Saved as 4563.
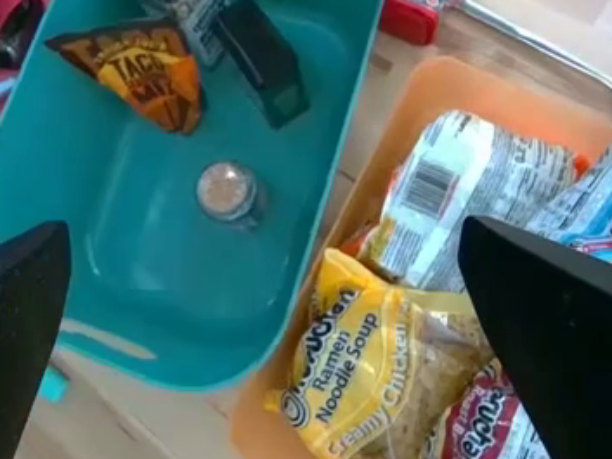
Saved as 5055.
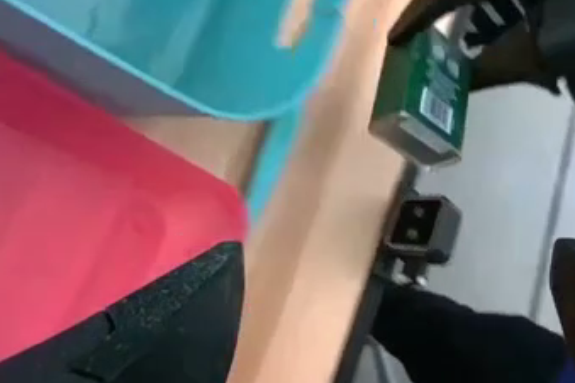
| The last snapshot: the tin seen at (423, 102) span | 0.084 meters |
